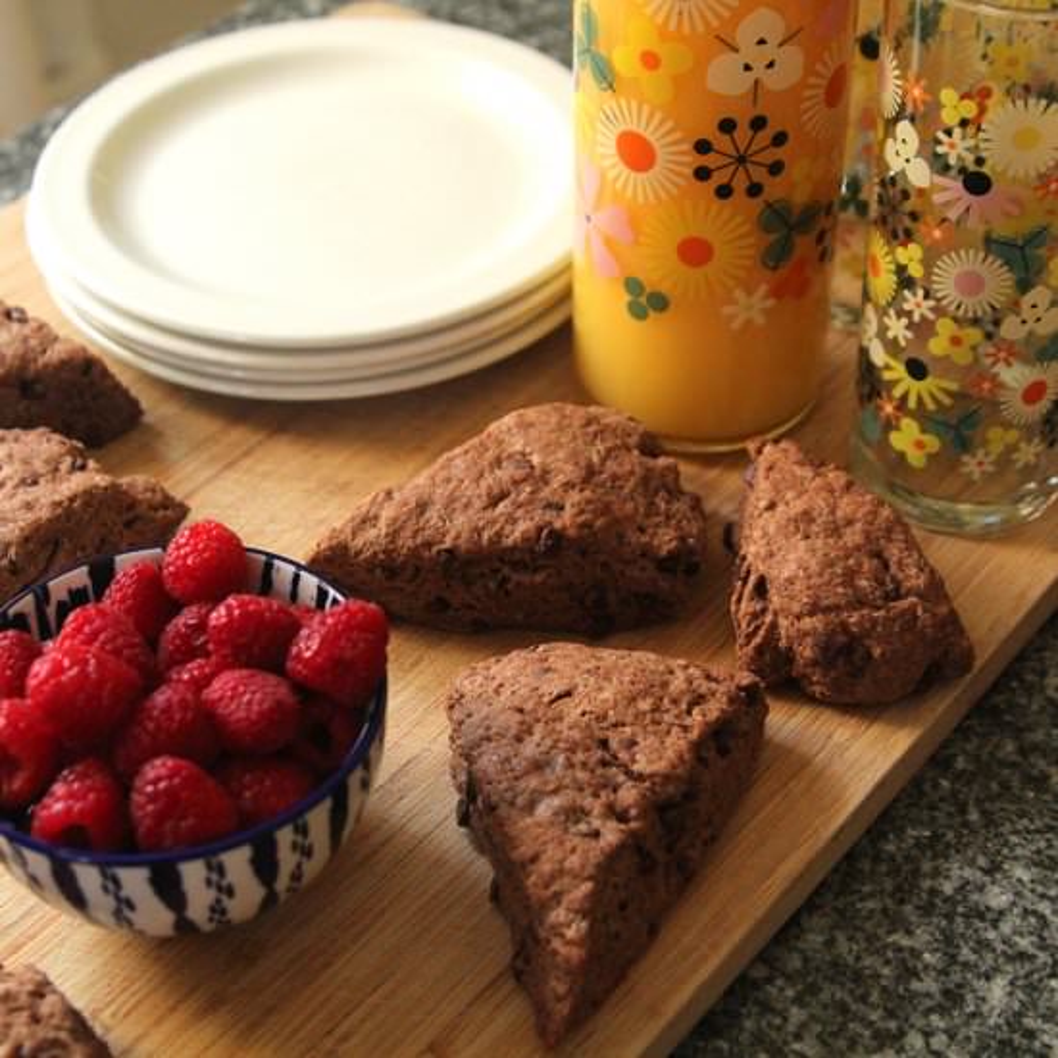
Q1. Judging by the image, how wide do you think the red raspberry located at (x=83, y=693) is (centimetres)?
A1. 2.1 cm.

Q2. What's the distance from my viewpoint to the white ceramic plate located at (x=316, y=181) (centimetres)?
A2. 76.6 cm.

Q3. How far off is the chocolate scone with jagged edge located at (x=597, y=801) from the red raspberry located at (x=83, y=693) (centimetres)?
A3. 11.4 cm.

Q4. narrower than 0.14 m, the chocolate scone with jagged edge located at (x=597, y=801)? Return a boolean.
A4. True

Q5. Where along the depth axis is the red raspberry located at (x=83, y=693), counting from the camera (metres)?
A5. 0.538 m.

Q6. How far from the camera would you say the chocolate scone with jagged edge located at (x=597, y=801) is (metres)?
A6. 0.563 m.

